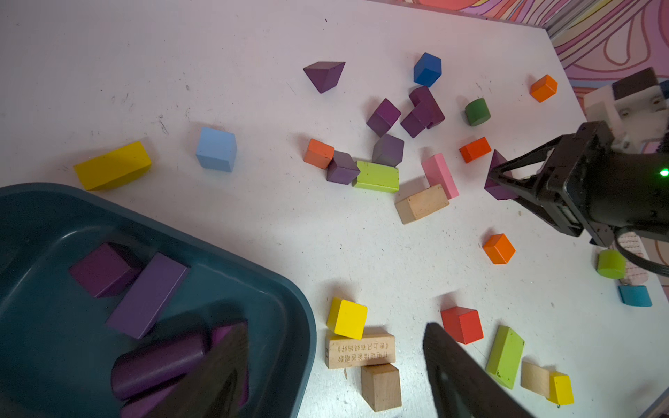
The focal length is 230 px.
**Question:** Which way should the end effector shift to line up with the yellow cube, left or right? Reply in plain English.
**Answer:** Right for the yellow cube.

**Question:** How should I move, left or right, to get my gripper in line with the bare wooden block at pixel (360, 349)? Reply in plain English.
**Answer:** right

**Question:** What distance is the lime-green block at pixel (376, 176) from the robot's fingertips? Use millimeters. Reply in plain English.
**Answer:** About 224 mm from the lime-green block at pixel (376, 176).

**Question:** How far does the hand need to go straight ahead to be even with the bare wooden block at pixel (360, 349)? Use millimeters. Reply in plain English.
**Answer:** The bare wooden block at pixel (360, 349) is 89 mm ahead.

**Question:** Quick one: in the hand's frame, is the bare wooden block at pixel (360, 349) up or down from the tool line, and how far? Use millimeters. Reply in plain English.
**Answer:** It's 144 mm down.

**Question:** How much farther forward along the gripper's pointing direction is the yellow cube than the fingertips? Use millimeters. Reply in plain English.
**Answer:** About 95 mm.

